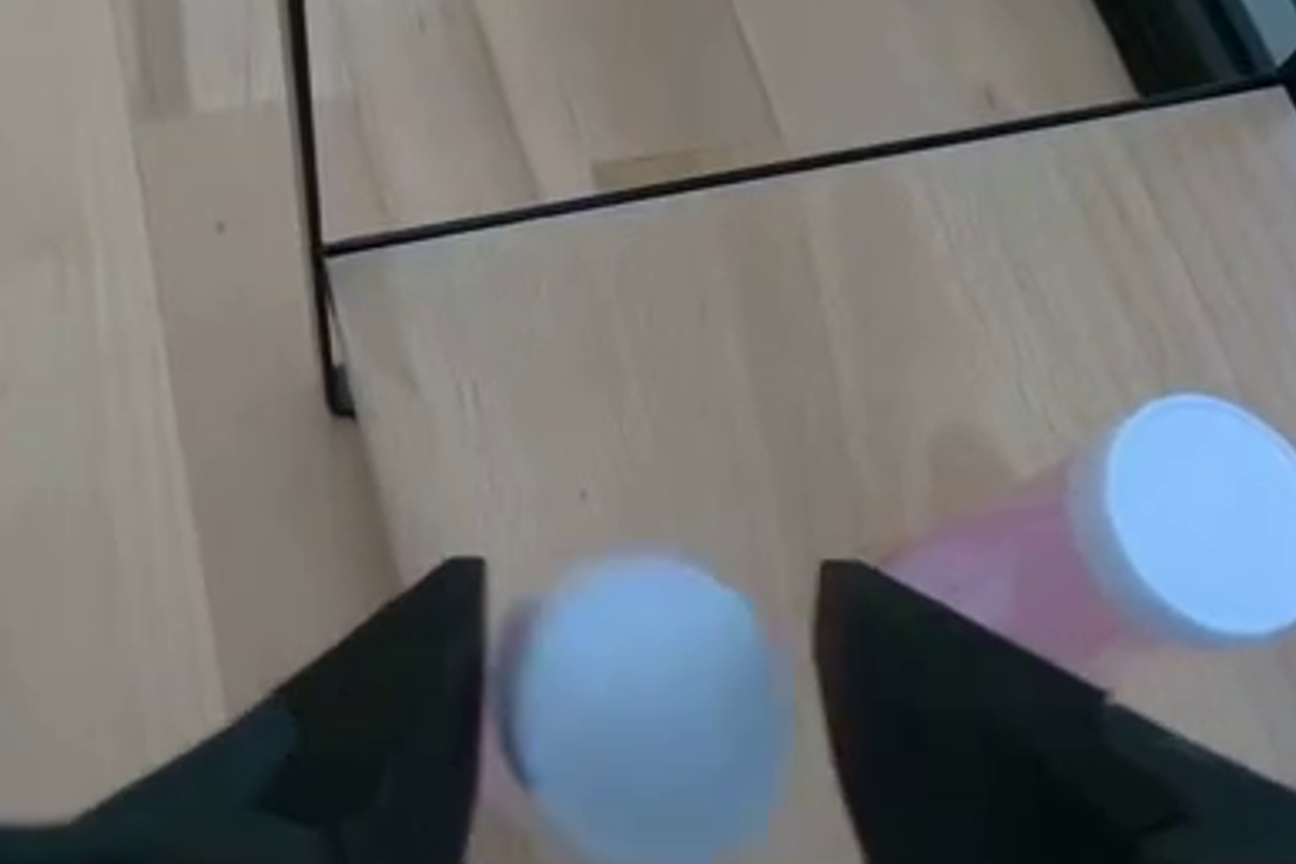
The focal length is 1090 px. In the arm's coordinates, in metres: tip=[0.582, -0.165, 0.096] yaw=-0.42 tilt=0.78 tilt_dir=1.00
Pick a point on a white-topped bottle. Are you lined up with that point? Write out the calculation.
White-topped bottle: at (637, 708)
Spot straight below the gripper: (651, 617)
Offset right in the picture ≈ -0.003 m
Offset up in the picture ≈ -0.010 m
Picture right, in the arm's axes = (cos(yaw), sin(yaw)) = (cos(-0.42), sin(-0.42)) = (0.913, -0.408)
Picture up, in the arm's axes = (-sin(yaw), cos(yaw)) = (0.408, 0.913)
Move = offset right · picture right + offset up · picture up = -0.003 · (0.913, -0.408) + (-0.010) · (0.408, 0.913) = (-0.007, -0.008) m
Goal = tip + move = (0.582, -0.165) + (-0.007, -0.008) = (0.575, -0.173) m
Length of the move = √((-0.007)² + (-0.008)²) = 0.011 m
Lined up (within 0.02 m)? 0.011 < 0.02, so yes
